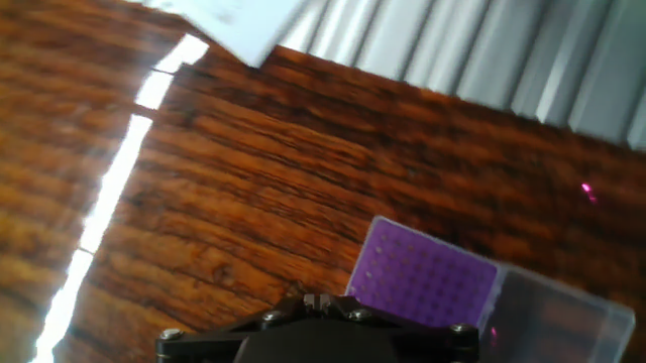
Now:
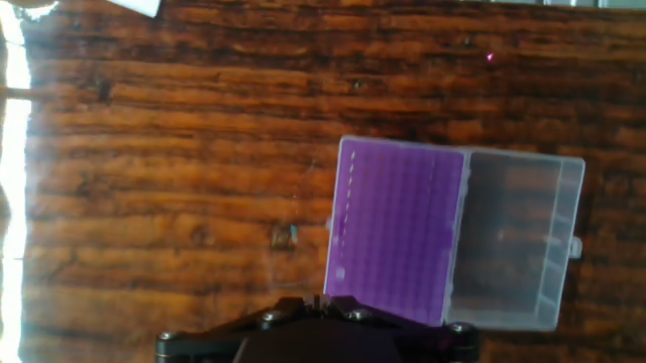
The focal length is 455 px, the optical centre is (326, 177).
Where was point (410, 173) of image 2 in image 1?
[438, 271]
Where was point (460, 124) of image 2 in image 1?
[508, 240]
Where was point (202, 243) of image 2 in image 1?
[221, 281]
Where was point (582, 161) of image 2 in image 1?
[632, 317]
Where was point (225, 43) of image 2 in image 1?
[304, 104]
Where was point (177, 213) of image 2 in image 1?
[209, 245]
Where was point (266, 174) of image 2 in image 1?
[301, 233]
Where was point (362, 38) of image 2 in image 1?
[429, 131]
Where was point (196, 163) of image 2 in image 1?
[241, 203]
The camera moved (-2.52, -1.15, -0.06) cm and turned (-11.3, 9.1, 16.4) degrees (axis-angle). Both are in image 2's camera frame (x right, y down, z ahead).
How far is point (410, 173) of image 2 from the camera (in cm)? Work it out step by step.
Match in image 1: (438, 271)
Lens distortion: small
With the camera's turn undone = (438, 271) rotated by (11.3, -9.1, -16.4) degrees = (372, 156)
Shift in x = 372 - 410 = -38 px
Pixels from centre = 372 - 326 = 46 px
Depth = (focal length × move right - pixels from centre × move ahead) / shift = (455 × (-2.52) - 46 × (-0.06)) / (-38) = (-1146.6 - (-2.76)) / (-38) = -1143.84 / (-38) = 30.1 cm
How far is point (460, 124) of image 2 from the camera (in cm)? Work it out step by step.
Match in image 1: (508, 240)
Lens distortion: small
With the camera's turn undone = (508, 240) rotated by (11.3, -9.1, -16.4) degrees = (427, 109)
Shift in x = 427 - 460 = -33 px
Pixels from centre = 427 - 326 = 101 px
Depth = (focal length × move right - pixels from centre × move ahead) / shift = (455 × (-2.52) - 101 × (-0.06)) / (-33) = (-1146.6 - (-6.06)) / (-33) = -1140.54 / (-33) = 34.6 cm
